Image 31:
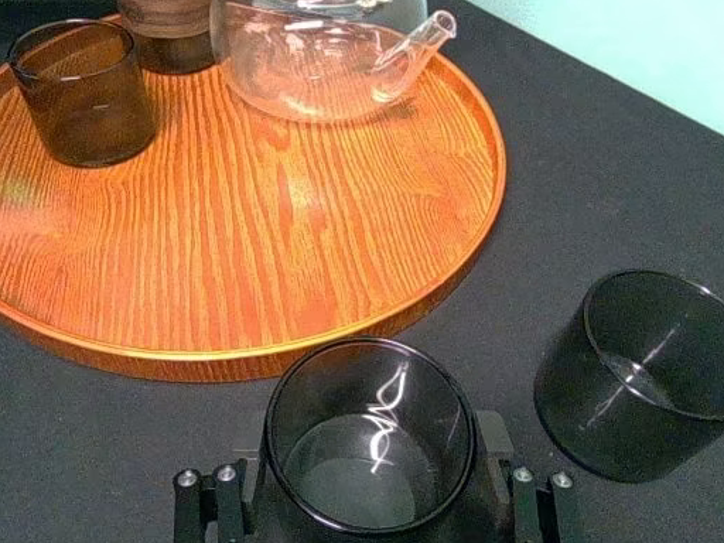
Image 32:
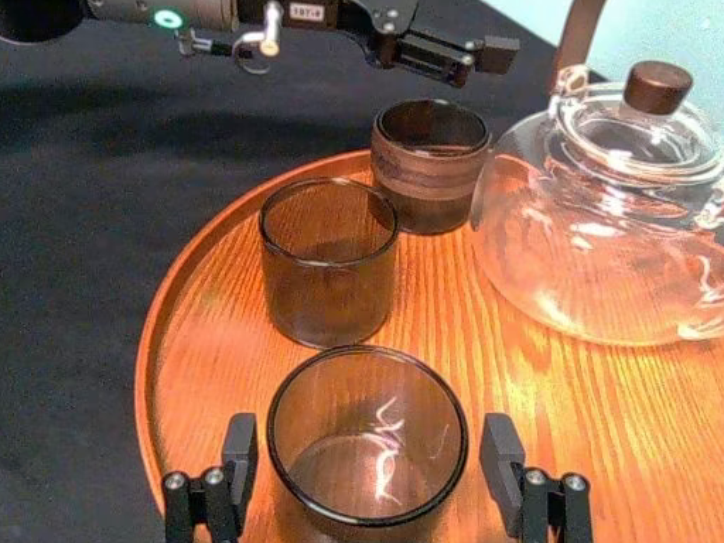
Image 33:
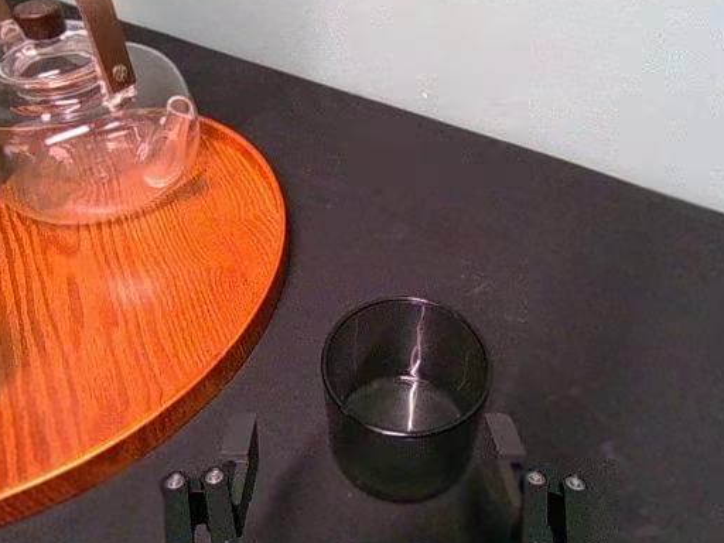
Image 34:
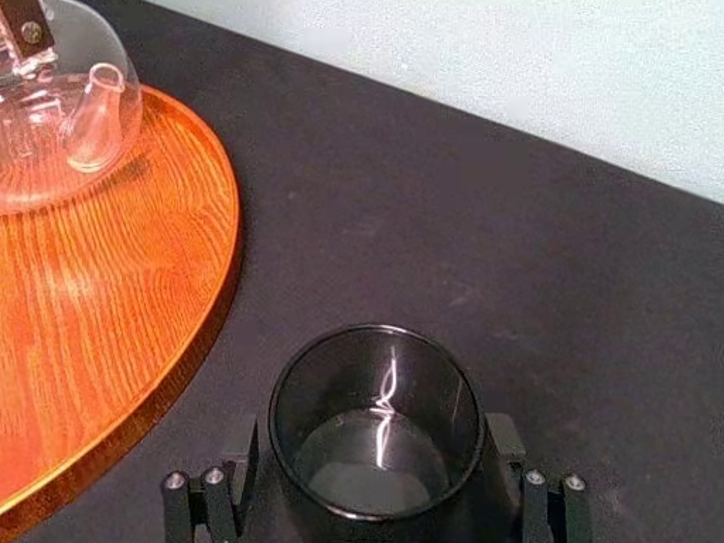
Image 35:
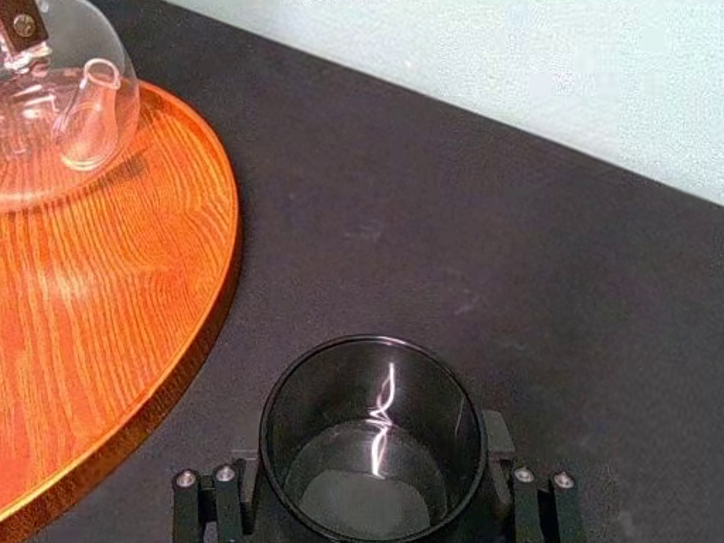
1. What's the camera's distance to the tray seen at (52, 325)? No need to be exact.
That's 10 inches.
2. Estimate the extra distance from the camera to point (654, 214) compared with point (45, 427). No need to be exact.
Point (654, 214) is 4 inches farther back.
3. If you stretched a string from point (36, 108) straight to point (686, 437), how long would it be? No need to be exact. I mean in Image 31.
approx 13 inches
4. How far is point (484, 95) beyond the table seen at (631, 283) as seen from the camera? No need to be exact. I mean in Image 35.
3 inches more distance.
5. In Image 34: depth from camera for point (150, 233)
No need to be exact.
Around 12 inches.
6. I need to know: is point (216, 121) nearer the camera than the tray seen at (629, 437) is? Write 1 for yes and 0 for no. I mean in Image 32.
0
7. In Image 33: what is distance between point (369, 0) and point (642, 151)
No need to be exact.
I'd say 9 inches.
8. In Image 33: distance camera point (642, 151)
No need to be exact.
Estimated at 15 inches.
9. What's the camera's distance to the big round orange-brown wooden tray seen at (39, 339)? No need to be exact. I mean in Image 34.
Roughly 10 inches from the viewpoint.
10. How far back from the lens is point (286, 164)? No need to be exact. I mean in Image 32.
Point (286, 164) sits about 16 inches away.
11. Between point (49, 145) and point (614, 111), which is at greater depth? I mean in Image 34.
Looks like point (614, 111).
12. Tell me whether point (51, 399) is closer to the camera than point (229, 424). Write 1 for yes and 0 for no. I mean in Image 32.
0
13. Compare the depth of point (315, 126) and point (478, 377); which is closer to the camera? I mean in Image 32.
Point (478, 377) is closer to the camera.
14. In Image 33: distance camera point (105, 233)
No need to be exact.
The depth is 14 inches.
